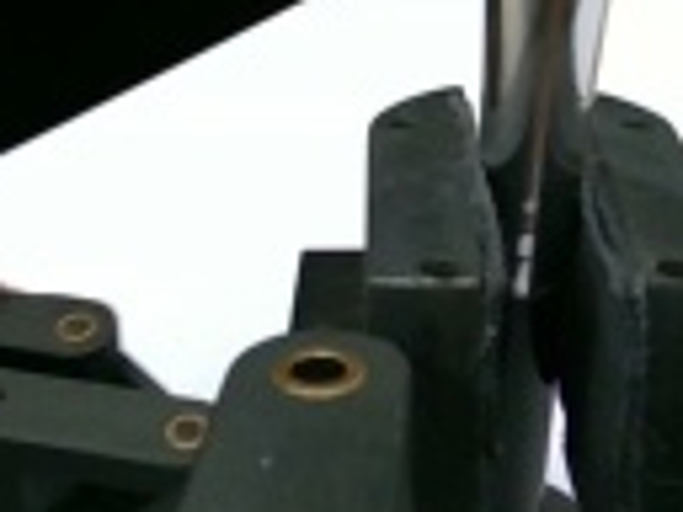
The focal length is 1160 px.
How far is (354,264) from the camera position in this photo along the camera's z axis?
0.092 meters

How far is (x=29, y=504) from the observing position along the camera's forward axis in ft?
0.456

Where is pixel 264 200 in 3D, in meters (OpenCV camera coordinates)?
(-0.027, -0.021, 0.422)

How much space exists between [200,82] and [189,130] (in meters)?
0.040

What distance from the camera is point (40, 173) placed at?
0.470 m

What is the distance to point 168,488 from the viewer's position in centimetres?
13.5

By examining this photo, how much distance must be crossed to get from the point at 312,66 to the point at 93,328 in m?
0.360

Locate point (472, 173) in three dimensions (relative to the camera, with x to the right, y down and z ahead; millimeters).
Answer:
(10, -7, 91)

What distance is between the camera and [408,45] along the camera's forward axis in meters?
0.488

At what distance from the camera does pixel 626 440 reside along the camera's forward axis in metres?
0.080

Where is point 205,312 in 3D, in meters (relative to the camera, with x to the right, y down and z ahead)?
(-0.042, 0.017, 0.378)

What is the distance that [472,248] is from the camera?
0.266 feet

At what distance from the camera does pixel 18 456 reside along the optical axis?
0.136 metres

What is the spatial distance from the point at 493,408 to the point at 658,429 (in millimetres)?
12

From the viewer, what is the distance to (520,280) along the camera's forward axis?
0.313 ft

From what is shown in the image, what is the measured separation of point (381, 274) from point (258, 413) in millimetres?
15

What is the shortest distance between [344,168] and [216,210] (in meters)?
0.049
